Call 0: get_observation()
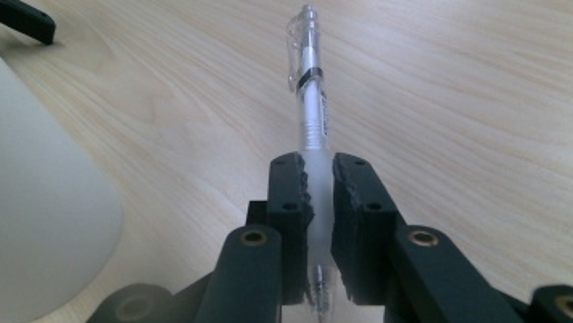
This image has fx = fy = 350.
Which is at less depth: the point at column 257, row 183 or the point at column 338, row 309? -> Between the point at column 257, row 183 and the point at column 338, row 309, the lens is nearest to the point at column 338, row 309.
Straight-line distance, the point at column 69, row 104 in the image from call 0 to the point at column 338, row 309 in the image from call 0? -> The direct distance between the point at column 69, row 104 in the image from call 0 and the point at column 338, row 309 in the image from call 0 works out to 221 millimetres.
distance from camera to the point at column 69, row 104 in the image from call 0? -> The range from the camera to the point at column 69, row 104 in the image from call 0 is 240 millimetres.
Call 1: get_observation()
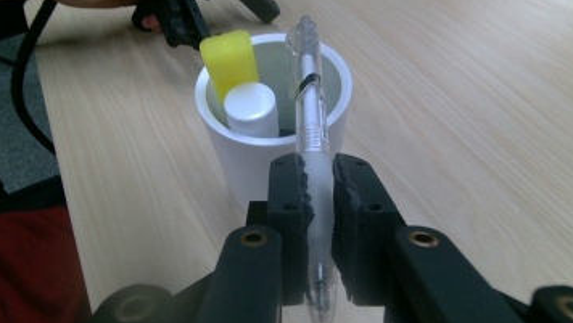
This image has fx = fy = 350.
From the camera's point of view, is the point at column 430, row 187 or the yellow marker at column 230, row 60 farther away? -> Of the yellow marker at column 230, row 60 and the point at column 430, row 187, the one with the larger depth is the point at column 430, row 187.
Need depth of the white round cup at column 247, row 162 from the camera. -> The distance between the lens and the white round cup at column 247, row 162 is 185 millimetres.
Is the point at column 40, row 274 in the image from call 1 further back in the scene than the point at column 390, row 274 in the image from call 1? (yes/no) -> yes
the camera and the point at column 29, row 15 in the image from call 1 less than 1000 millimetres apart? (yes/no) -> yes
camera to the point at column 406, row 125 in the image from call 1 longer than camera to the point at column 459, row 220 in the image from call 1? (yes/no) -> yes
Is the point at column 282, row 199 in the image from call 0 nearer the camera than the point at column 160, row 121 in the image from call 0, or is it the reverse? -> In the depth comparison of the point at column 282, row 199 in the image from call 0 and the point at column 160, row 121 in the image from call 0, the closer one is the point at column 282, row 199 in the image from call 0.
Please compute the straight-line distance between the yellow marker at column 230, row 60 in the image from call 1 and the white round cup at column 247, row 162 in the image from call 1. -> Measured point to point, the yellow marker at column 230, row 60 in the image from call 1 and the white round cup at column 247, row 162 in the image from call 1 are 54 millimetres apart.
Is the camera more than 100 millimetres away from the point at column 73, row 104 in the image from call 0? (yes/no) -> yes
